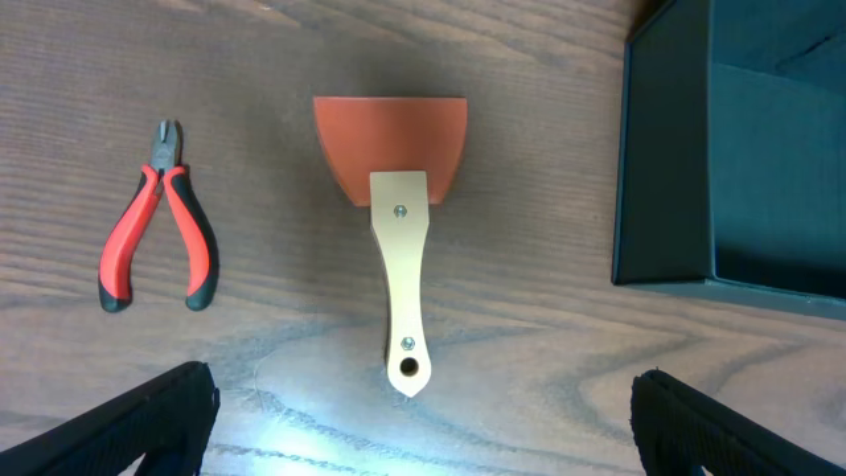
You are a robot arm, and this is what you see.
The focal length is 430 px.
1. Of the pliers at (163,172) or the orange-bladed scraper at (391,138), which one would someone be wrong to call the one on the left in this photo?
the orange-bladed scraper
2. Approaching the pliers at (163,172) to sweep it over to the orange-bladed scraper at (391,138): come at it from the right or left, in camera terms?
left
